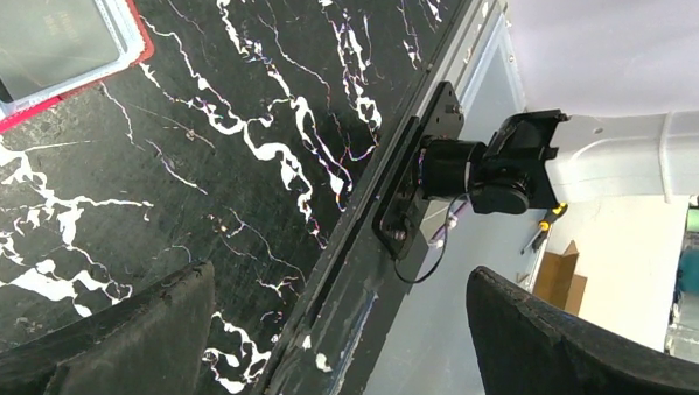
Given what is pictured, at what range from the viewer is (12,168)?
22.7 cm

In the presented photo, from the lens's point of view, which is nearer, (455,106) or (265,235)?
(265,235)

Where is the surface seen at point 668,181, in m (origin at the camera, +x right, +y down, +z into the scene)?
(0.243, -0.012, 0.383)

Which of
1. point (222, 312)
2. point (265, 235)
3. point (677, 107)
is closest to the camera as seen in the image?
point (222, 312)

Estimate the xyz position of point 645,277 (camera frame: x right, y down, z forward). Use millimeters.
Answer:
(1370, 372, 2313)

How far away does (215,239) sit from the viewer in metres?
0.328

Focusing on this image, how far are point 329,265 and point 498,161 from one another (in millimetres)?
175

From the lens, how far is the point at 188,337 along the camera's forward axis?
12.5 cm

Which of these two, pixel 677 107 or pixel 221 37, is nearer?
pixel 221 37

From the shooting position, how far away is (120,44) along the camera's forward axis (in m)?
0.232

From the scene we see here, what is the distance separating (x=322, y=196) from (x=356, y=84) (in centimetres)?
10.3

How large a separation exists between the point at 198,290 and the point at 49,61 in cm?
14.6

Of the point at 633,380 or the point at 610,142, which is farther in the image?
the point at 610,142

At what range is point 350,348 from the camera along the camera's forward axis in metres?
0.471

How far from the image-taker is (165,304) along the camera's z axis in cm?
10.9

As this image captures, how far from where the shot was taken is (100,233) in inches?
10.43

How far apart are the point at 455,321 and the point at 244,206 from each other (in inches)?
16.67

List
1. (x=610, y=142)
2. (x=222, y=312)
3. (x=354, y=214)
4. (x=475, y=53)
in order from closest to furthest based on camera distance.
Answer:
(x=222, y=312) → (x=610, y=142) → (x=354, y=214) → (x=475, y=53)

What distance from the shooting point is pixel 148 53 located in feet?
0.907

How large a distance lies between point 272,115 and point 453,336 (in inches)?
17.55

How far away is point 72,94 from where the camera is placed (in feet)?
0.808

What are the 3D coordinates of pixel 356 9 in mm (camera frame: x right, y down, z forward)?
(6, -157, 426)

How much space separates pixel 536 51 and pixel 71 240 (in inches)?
25.98
